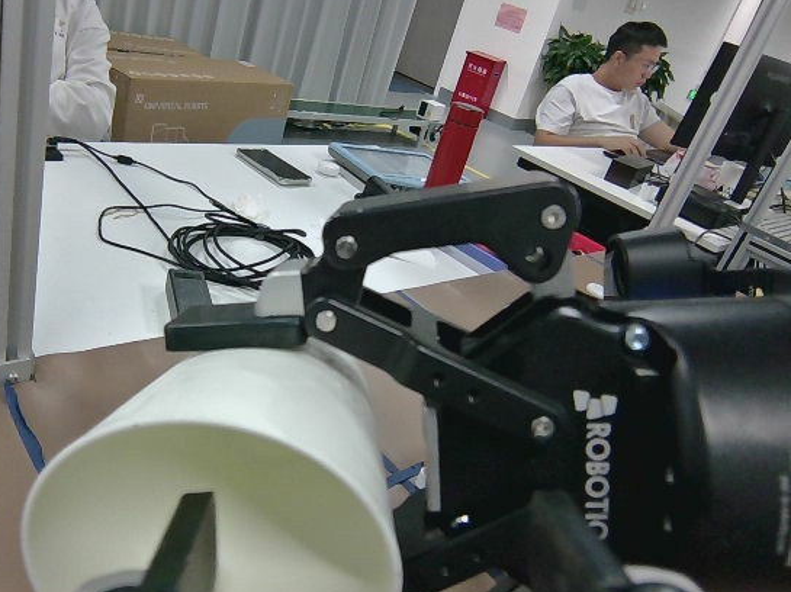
1. If you want to line up with the cup near (227, 494), is it a left or a right move?
left
2. In the wrist image, what vertical offset does the cup near (227, 494) have from the end effector's pointing axis?
1.3 cm up
3. How much distance separates the camera from the cup near (227, 494)?
14.4 cm
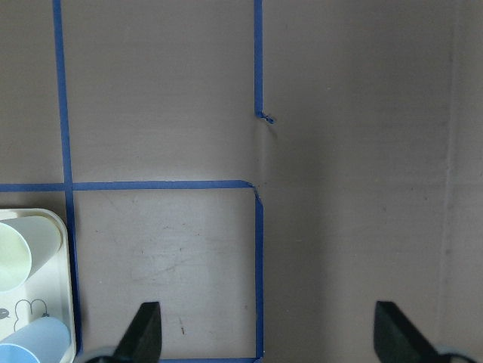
4. If you want to line up with the little line drawing near (26, 309), is it a left or a right move?
left
5. In the wrist image, what vertical offset does the little line drawing near (26, 309) have from the end effector's pointing axis?
14.4 cm down
6. How much distance separates the camera from the little line drawing near (26, 309)?
46.2 cm
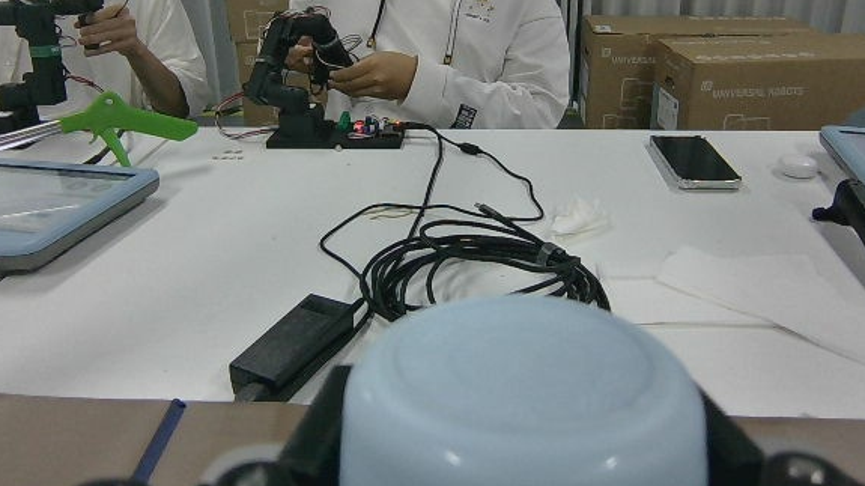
7. How much distance separates the camera from the cup near (525, 405)?
10.9 cm
